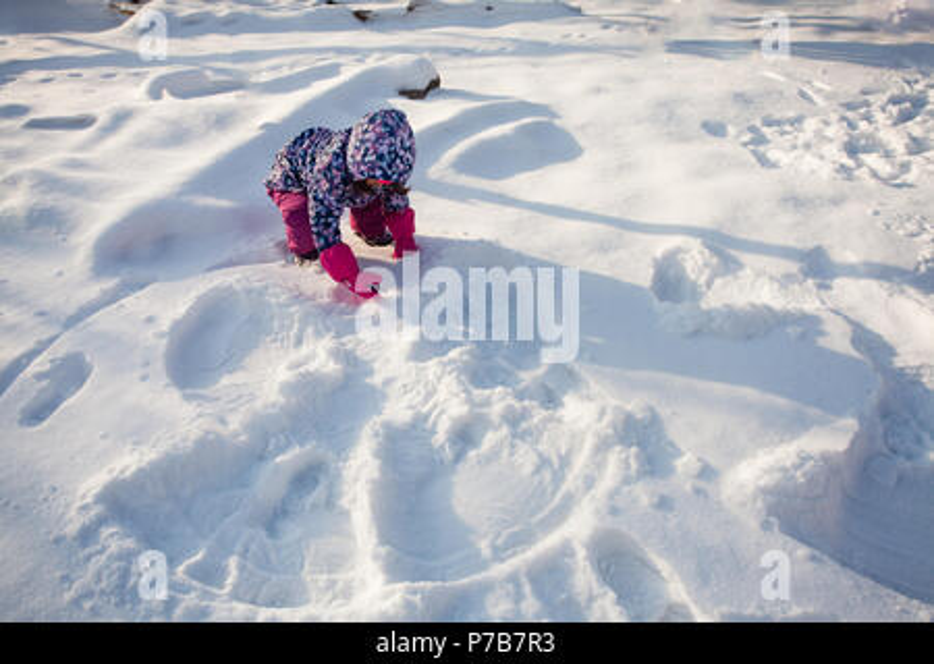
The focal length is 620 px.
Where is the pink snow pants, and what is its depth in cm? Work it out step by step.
Pixel: (304, 225)
Edge pixels: (283, 216), (385, 223)
Span in the image = √((385 − 283)² + (223 − 216)²) = 102 px
Real span ≈ 34.1 cm
Distance = focal length × real span / span in the image = 620 × 34.1 / 102 = 207.3 cm
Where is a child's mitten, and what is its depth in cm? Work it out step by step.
Pixel: (349, 270)
Edge pixels: (324, 250), (374, 293)
Span in the image = √((374 − 324)² + (293 − 250)²) = 66 px
Real span ≈ 20.9 cm
Distance = focal length × real span / span in the image = 620 × 20.9 / 66 = 196.3 cm
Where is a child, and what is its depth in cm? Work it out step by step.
Pixel: (343, 185)
Edge pixels: (324, 270), (376, 111)
Span in the image = √((376 − 324)² + (270 − 111)²) = 167 px
Real span ≈ 52.8 cm
Distance = focal length × real span / span in the image = 620 × 52.8 / 167 = 196.0 cm
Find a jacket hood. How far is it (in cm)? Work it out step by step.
Pixel: (382, 148)
Edge pixels: (372, 177), (393, 108)
Span in the image = √((393 − 372)² + (177 − 108)²) = 72 px
Real span ≈ 20.5 cm
Distance = focal length × real span / span in the image = 620 × 20.5 / 72 = 176.5 cm
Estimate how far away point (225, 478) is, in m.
1.585
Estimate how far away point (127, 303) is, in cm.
200.4
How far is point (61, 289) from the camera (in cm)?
206.1
